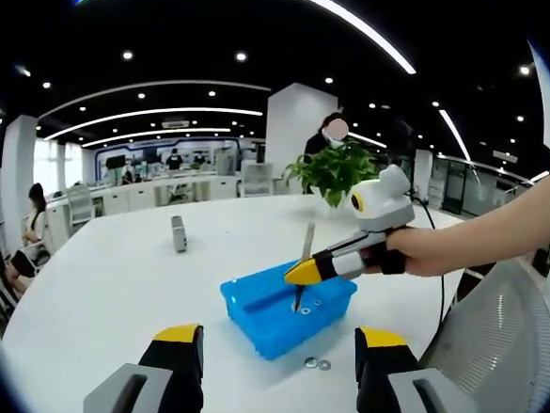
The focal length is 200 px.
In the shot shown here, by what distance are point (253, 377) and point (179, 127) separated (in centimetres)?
578.7

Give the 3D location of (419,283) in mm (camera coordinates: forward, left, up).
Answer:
(325, -318, -158)

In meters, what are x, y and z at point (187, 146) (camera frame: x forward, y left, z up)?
(4.909, 2.381, 1.705)

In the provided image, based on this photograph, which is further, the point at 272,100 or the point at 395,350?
the point at 272,100

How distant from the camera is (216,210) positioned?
894 millimetres

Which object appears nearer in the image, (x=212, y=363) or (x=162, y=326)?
(x=212, y=363)

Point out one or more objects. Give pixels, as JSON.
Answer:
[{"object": "blue rectangular plastic container", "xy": [269, 334]}]

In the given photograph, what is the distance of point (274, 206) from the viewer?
0.989 meters

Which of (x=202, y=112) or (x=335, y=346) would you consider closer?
(x=335, y=346)

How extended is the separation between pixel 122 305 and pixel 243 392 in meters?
0.255

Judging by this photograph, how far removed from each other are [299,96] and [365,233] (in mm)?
3511

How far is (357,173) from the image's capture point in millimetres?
696

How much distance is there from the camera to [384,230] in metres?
0.201

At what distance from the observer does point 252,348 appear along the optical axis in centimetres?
19.9

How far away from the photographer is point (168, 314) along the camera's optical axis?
240 mm

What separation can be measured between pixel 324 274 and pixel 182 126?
5.713 metres

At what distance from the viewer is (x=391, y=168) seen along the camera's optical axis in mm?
202

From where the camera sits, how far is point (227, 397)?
125 mm
